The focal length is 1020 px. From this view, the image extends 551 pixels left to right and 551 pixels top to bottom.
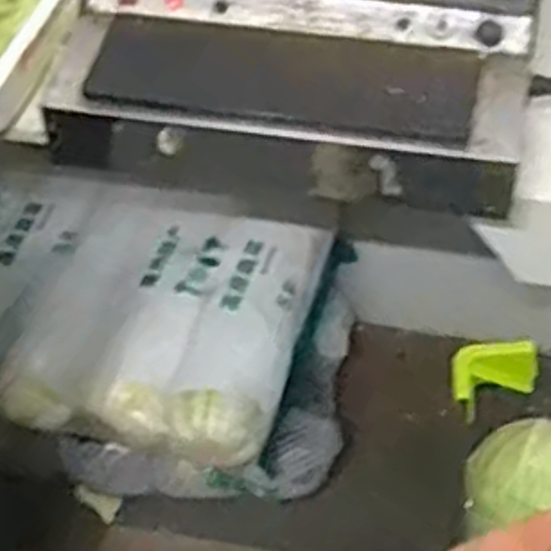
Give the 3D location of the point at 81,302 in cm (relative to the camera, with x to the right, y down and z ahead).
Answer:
(-28.3, 3.9, 151.6)

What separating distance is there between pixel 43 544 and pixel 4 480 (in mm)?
125

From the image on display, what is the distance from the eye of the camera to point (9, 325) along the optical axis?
1.525 metres

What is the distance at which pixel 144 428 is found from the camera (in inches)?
57.35

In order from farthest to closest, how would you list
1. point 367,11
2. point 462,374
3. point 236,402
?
point 236,402
point 367,11
point 462,374

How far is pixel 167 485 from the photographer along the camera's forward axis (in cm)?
169.2

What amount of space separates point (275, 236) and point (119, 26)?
21.04 inches

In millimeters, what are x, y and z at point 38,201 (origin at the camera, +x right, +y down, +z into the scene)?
(-378, -118, 1647)

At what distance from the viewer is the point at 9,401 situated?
1.518 meters

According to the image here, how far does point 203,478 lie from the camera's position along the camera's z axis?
1.709 metres

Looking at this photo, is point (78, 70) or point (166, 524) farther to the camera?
point (166, 524)

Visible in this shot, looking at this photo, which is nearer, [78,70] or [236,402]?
[78,70]

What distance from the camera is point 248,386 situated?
143.5 centimetres

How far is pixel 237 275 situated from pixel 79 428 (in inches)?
13.26

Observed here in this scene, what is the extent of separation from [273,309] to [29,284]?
379mm

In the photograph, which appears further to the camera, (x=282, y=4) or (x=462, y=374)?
(x=282, y=4)

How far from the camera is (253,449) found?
1.402 metres

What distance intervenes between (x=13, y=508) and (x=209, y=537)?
1.032ft

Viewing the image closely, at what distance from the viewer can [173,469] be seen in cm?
168.7

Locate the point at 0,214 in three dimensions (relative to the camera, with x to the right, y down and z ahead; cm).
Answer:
(-43.6, -9.8, 164.3)

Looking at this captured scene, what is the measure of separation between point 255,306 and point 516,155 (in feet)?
1.884

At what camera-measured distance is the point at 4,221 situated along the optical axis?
163.7cm

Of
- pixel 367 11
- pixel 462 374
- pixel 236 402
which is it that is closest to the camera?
pixel 462 374
